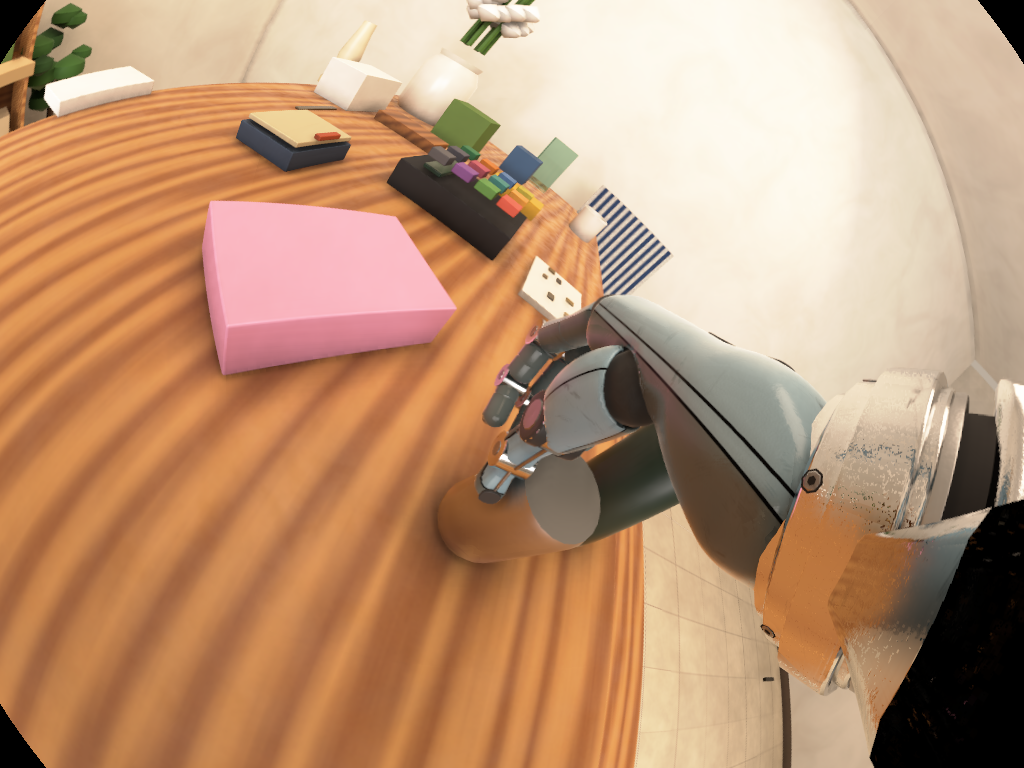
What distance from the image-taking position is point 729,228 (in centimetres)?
155.9

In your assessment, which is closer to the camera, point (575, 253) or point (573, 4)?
point (575, 253)

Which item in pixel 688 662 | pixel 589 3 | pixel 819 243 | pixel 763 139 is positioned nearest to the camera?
pixel 589 3

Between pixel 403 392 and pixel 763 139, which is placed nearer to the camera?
pixel 403 392

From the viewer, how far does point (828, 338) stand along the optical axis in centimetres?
174.0

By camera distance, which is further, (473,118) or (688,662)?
(688,662)

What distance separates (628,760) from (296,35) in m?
3.262

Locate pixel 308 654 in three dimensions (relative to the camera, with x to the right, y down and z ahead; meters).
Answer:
(-0.108, 0.144, 0.135)

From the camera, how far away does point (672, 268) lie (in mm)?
1769

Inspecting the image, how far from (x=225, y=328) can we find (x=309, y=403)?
82 mm

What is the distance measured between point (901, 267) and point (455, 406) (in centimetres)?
286.6

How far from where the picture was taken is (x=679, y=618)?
1.496 metres

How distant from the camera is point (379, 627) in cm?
17.0

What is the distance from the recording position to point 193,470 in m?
0.148

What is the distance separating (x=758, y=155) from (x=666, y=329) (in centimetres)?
203.5

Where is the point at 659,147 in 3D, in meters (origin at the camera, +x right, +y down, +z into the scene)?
(0.716, -1.148, 1.407)

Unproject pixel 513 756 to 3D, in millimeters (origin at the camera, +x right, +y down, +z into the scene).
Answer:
(1, 247, 151)

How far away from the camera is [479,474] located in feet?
0.586

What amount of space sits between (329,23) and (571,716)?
106.20 inches

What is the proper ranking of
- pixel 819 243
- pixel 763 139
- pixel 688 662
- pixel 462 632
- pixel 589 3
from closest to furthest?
pixel 462 632 < pixel 589 3 < pixel 763 139 < pixel 688 662 < pixel 819 243

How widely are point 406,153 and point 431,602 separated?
779 millimetres

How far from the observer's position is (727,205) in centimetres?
149.0

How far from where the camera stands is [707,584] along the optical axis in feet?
6.061
